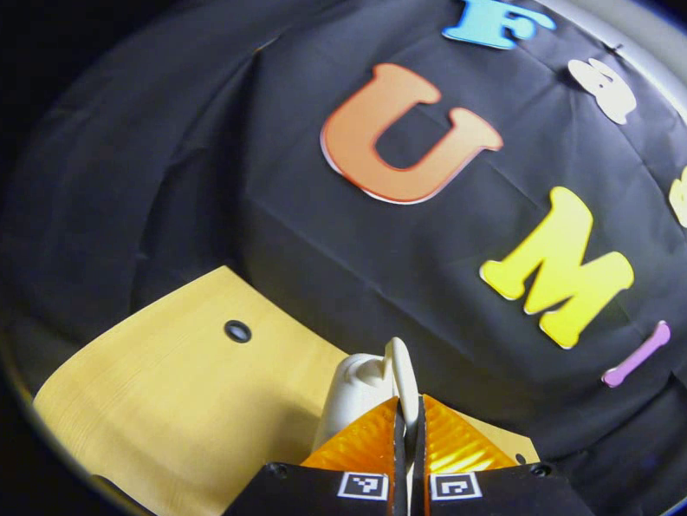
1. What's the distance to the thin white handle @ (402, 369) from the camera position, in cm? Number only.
12.1
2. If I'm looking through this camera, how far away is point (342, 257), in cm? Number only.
53.1
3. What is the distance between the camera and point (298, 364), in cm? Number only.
48.0
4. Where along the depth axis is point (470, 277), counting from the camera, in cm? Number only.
48.6
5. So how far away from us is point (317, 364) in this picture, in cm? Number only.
50.5
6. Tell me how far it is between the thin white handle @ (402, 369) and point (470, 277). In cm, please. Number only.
42.5
